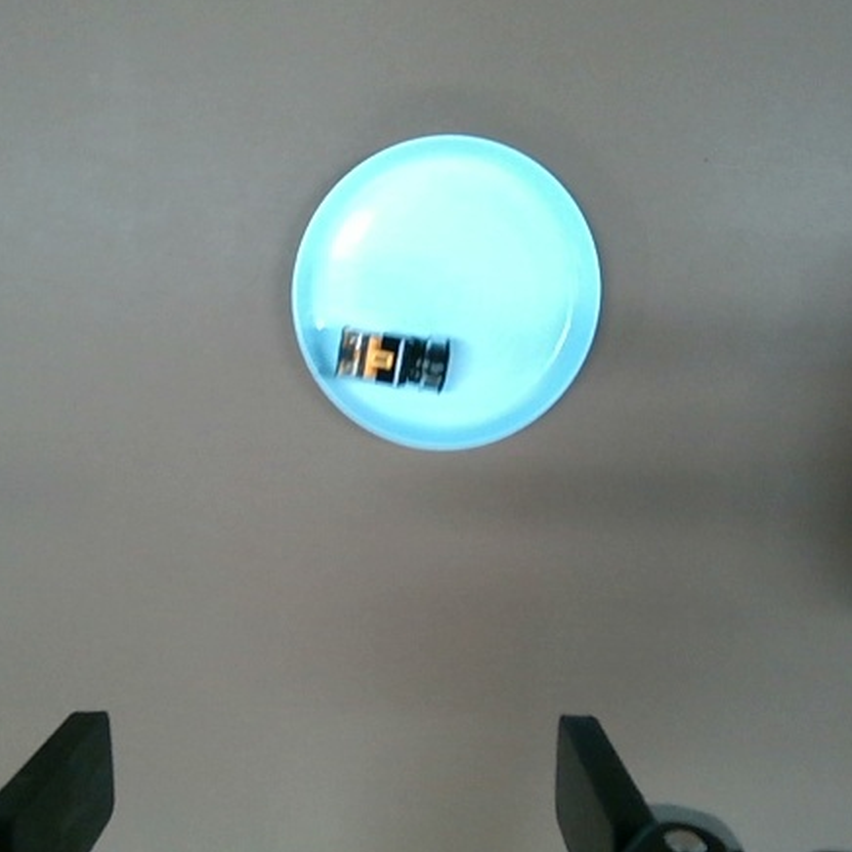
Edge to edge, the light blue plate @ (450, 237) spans 18.5 centimetres.
